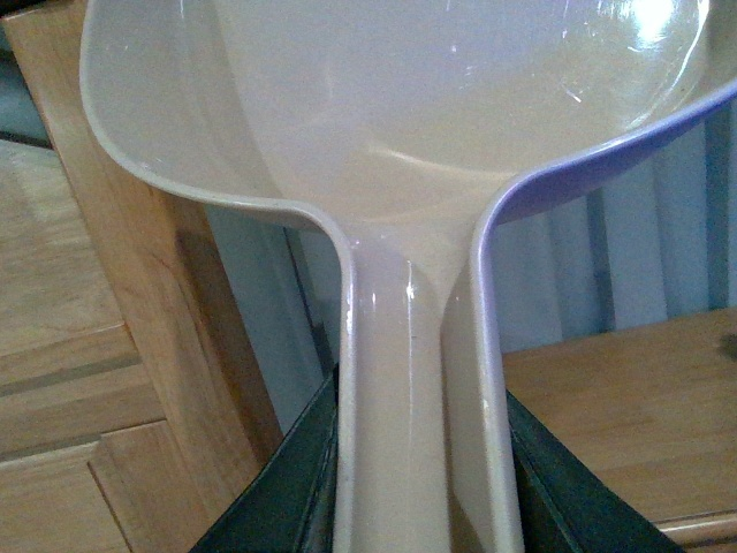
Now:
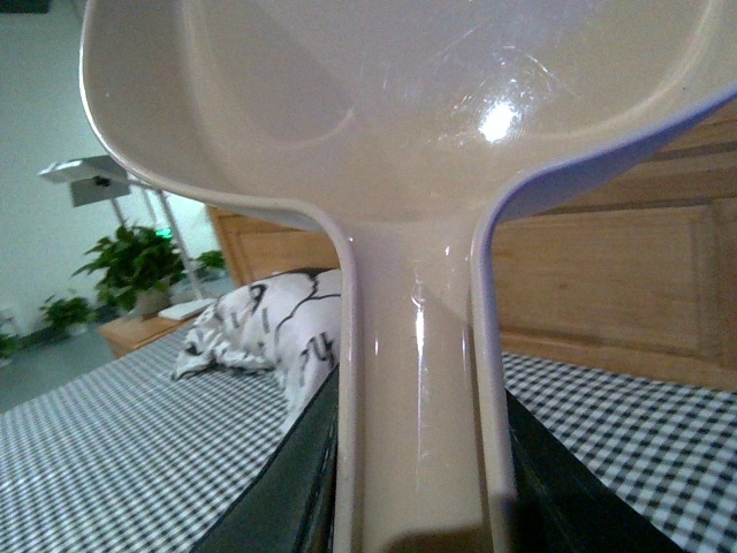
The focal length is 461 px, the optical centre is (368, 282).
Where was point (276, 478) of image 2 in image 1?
on the gripper
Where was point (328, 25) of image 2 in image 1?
[327, 35]
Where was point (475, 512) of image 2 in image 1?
moved
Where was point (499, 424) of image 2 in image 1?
on the gripper
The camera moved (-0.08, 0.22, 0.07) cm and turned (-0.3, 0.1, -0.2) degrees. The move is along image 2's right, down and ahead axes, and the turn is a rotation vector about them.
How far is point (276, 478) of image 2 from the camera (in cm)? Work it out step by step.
Match in image 1: it moves with the camera, so can't triangulate
Estimated depth ≈ 6.7 cm
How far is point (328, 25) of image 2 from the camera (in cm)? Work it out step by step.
Match in image 1: (327, 35)
Lens distortion: small
With the camera's turn undone = (327, 35) rotated by (0.3, -0.1, 0.2) degrees = (327, 32)
Parallax in y = 32 − 25 = 7 px, too small to triangulate
Estimated depth ≈ 18.4 cm
